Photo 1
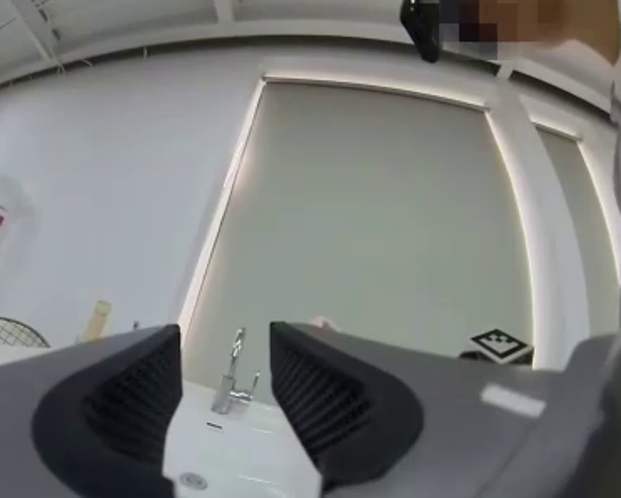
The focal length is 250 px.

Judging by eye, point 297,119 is 1.349 m from the camera.
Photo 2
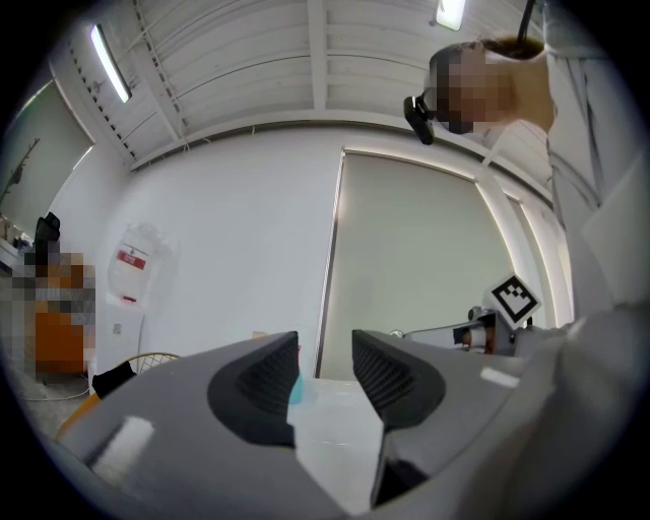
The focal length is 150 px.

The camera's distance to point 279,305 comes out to 0.623 m.
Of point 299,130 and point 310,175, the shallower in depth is point 310,175.
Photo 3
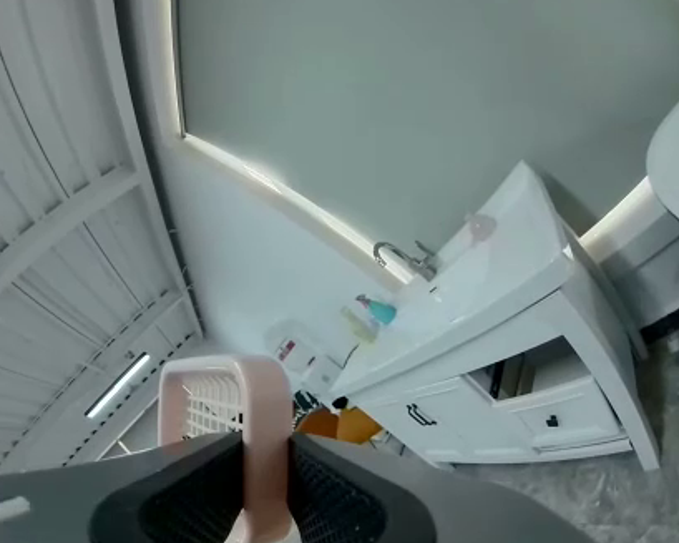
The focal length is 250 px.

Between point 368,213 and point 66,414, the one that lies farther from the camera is point 66,414.
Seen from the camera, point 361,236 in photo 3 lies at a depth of 1.367 m.
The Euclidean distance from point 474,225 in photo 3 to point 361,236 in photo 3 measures 0.577 m.
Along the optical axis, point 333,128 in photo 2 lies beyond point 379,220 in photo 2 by 0.240 m.
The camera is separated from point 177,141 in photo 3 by 1.428 m.
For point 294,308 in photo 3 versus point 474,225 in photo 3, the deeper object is point 294,308 in photo 3.
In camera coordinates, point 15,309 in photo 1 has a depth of 0.628 m.
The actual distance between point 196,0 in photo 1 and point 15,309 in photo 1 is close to 2.188 m.
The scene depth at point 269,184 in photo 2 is 0.950 m.
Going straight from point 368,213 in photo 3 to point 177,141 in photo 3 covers 1.384 m.
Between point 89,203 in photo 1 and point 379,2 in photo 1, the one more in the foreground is point 89,203 in photo 1.
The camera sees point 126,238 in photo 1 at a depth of 0.838 m.
